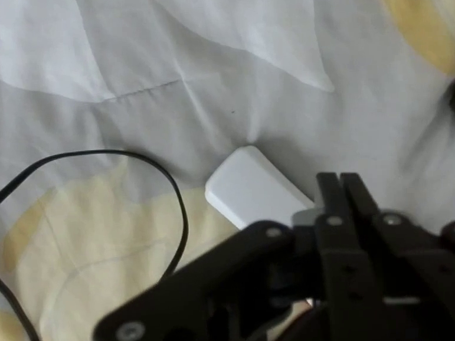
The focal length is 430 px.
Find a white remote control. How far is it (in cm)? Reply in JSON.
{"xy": [255, 187], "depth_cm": 27.7}
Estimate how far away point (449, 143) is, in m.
0.290
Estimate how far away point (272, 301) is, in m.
0.123
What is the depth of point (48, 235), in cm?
30.0
